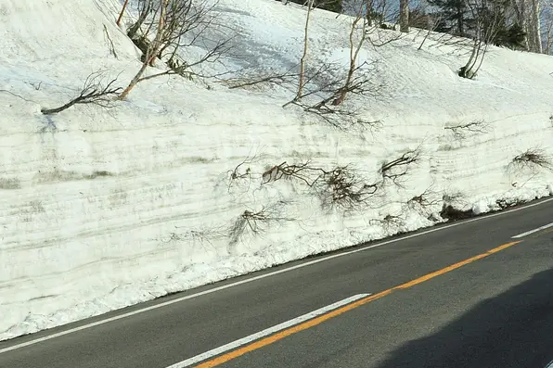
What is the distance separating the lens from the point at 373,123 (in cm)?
1598

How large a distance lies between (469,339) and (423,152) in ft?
34.9

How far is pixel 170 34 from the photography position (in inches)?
599

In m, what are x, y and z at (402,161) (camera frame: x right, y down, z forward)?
(2.90, -0.53, 16.03)

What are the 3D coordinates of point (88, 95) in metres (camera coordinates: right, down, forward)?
(-3.05, -1.46, 11.54)

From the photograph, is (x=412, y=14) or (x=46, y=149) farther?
(x=412, y=14)

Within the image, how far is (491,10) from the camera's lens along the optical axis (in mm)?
35357

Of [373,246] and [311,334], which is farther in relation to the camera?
[373,246]

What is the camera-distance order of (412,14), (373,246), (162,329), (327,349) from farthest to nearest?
(412,14)
(373,246)
(162,329)
(327,349)

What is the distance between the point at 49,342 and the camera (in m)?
7.91

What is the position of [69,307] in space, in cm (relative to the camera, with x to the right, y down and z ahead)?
(-264, 154, 941)

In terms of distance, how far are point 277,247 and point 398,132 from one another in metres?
5.49

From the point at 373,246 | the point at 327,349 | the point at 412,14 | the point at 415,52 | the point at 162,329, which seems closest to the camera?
the point at 327,349

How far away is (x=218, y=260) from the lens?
11.6 m

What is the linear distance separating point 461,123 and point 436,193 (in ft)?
8.61

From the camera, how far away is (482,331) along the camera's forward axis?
6.77m

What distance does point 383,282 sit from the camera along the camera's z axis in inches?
363

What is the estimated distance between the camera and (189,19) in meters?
21.4

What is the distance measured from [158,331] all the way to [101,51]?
34.4ft

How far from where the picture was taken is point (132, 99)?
12555mm

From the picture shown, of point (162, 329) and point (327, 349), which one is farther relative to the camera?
point (162, 329)

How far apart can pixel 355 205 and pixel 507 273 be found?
18.5ft

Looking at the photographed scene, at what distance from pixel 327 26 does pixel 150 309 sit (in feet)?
71.2
